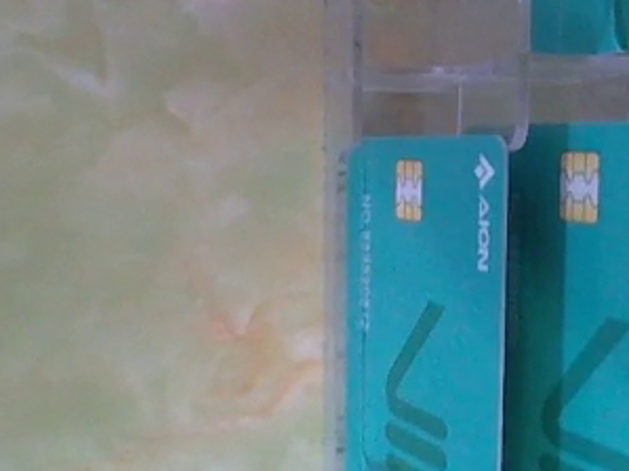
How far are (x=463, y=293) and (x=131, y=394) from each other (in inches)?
3.30

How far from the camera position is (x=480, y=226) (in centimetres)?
13.3

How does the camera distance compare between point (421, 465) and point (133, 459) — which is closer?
point (421, 465)

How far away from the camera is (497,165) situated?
0.424 ft

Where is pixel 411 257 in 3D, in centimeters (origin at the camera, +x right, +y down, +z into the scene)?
(1.8, 0.4, 14.9)

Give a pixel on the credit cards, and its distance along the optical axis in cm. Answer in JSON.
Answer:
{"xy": [423, 398], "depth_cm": 14.7}

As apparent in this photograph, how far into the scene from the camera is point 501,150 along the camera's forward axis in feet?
0.422

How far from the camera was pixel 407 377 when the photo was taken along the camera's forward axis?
0.495ft

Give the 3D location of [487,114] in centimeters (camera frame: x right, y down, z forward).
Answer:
(3.7, -2.6, 17.4)

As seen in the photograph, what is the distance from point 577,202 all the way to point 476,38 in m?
0.059

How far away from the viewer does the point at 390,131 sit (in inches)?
6.89

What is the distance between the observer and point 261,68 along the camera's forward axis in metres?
0.175

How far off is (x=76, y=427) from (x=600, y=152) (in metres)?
0.127

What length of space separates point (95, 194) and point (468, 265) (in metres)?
0.085

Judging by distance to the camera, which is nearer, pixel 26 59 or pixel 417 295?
pixel 417 295

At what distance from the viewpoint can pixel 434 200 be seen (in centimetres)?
14.2

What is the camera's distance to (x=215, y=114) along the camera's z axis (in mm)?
176

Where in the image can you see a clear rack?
[423,17]
